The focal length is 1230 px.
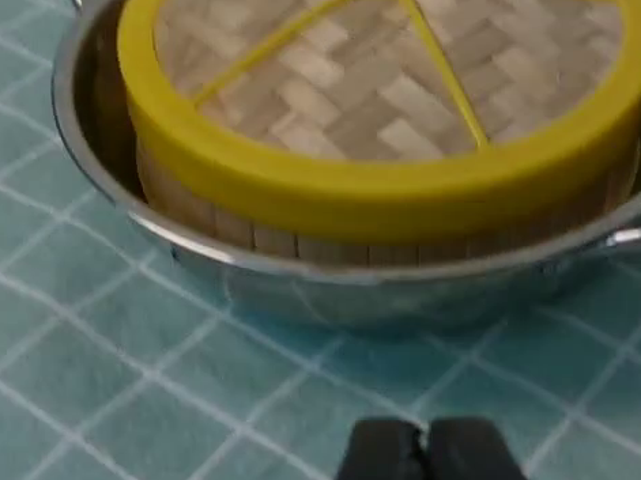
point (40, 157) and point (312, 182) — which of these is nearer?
point (312, 182)

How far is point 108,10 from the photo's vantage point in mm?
524

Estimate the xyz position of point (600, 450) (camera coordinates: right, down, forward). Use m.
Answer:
(0.099, 0.074, 0.434)

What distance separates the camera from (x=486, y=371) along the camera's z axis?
463 mm

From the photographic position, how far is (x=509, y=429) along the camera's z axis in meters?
0.443

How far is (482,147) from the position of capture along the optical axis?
42.7cm

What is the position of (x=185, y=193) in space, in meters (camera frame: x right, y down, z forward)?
(-0.049, -0.017, 0.456)

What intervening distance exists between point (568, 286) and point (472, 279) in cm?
7.6

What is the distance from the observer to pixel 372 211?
1.375ft

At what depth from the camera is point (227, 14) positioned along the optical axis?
0.496 meters

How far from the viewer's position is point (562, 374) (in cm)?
46.0

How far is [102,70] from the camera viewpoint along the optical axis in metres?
0.516

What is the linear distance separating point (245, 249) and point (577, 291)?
137 millimetres

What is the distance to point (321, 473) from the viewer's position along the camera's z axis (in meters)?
0.435

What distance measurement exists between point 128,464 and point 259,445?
4.6cm

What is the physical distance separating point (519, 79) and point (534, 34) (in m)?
0.028

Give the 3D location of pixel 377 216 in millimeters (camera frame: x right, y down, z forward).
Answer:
(20, -8, 420)

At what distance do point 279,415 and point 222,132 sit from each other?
0.106 meters

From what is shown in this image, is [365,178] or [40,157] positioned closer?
[365,178]

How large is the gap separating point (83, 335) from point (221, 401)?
2.65 inches
